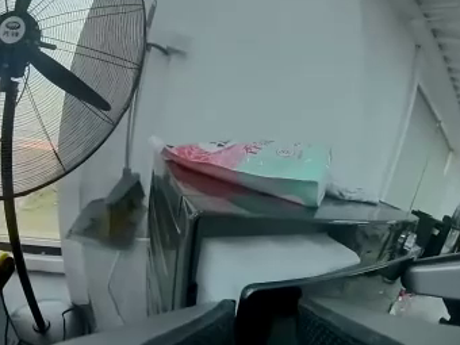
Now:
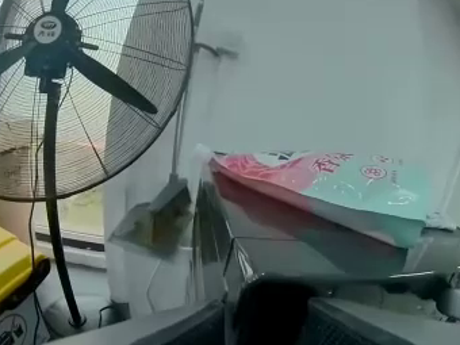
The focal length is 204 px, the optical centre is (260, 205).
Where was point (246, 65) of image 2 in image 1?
[194, 63]
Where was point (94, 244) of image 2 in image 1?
[48, 248]
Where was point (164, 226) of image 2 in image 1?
[120, 219]
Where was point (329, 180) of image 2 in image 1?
[253, 160]
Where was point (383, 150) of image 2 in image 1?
[324, 142]
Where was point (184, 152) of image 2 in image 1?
[136, 147]
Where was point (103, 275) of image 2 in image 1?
[60, 278]
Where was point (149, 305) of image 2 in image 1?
[111, 299]
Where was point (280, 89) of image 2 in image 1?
[227, 87]
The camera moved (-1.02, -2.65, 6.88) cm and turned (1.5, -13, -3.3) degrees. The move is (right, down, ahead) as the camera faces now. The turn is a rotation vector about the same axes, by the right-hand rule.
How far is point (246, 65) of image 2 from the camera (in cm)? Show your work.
Same point in image 1: (194, 63)
Lens distortion: too large to triangulate
Depth ≈ 66.4 cm
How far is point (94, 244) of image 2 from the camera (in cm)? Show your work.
Same point in image 1: (48, 248)
Lens distortion: too large to triangulate
Depth ≈ 98.1 cm
